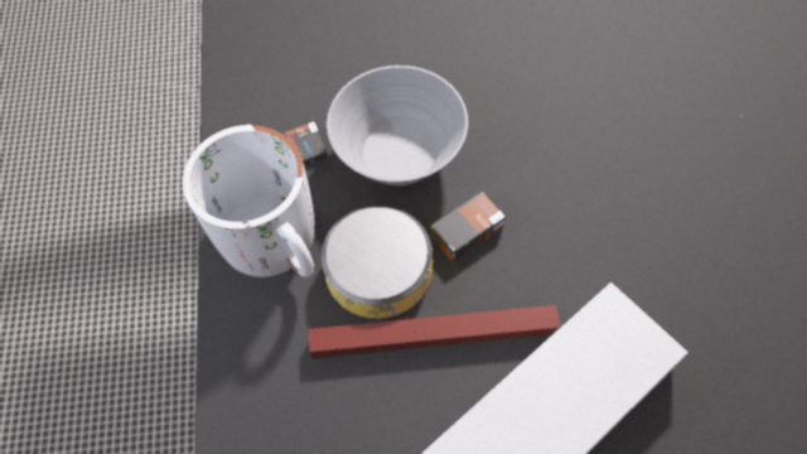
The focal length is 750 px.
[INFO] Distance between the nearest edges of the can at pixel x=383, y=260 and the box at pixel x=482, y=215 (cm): 1
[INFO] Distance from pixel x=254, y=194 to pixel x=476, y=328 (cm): 22
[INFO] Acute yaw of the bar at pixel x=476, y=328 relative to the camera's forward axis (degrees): 87
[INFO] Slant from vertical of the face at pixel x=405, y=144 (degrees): 90
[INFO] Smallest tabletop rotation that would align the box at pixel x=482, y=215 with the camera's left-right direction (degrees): 36
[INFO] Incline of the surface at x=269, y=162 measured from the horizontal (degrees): 89
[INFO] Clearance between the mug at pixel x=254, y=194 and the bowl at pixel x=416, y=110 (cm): 3
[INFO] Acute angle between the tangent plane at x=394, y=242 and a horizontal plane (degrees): 0
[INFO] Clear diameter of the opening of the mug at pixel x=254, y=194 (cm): 8
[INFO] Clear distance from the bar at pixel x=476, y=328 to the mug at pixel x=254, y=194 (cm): 4
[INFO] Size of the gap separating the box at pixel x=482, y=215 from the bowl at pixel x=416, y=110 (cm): 3
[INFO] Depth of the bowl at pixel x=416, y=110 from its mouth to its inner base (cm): 5
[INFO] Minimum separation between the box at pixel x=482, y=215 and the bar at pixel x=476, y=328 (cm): 5
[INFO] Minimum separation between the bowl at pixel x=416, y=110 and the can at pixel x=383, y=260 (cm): 2
